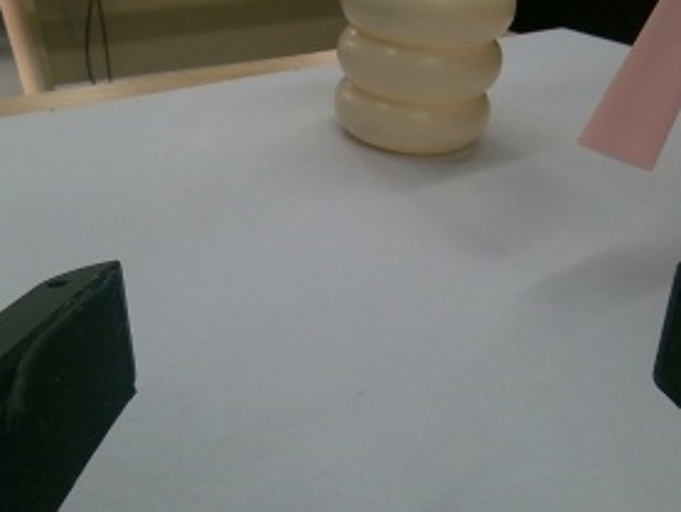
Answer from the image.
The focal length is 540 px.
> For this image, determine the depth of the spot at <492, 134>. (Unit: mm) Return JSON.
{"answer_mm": 379}
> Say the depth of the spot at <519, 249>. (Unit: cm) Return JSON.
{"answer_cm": 26.0}
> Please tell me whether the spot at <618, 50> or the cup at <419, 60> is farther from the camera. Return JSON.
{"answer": "spot at <618, 50>"}
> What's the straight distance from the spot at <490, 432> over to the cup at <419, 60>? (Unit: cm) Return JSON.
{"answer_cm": 21.3}
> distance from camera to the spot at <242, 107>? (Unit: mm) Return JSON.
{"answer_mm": 389}
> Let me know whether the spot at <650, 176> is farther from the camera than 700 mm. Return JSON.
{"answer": false}
